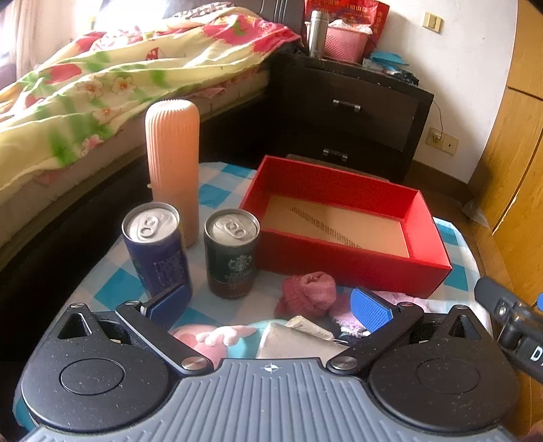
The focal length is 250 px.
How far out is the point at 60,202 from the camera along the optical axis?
267 millimetres

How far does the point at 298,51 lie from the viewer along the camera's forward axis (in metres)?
0.750

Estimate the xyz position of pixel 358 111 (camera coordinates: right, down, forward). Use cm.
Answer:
(27.7, -37.7, 71.4)

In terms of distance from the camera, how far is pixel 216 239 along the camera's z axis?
0.756 ft

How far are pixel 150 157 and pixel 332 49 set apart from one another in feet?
2.905

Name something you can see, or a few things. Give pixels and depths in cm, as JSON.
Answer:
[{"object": "purple cloth", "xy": [343, 318], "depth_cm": 23.7}, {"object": "empty red box", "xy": [343, 221], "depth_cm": 41.2}, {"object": "bed", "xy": [102, 78], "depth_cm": 29.6}, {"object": "blue-checked tablecloth", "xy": [217, 197], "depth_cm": 42.4}, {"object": "tall ribbed peach bottle", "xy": [173, 167], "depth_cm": 24.6}, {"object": "rolled pink sock", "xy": [307, 294], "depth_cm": 24.9}]

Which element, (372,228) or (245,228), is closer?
(245,228)

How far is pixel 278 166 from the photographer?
1.368 feet

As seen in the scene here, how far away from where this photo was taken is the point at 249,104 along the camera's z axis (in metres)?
0.722

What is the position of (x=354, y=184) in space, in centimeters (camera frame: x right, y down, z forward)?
(14.2, -7.8, 41.3)

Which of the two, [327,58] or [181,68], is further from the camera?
[327,58]

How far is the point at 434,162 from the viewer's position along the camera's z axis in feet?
3.489

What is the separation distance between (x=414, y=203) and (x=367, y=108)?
1.547 feet

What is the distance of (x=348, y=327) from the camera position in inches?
8.59

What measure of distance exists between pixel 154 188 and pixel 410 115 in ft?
2.527

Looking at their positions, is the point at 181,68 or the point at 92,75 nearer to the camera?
the point at 92,75

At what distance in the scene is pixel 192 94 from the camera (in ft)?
1.445

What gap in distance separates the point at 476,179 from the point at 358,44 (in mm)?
847
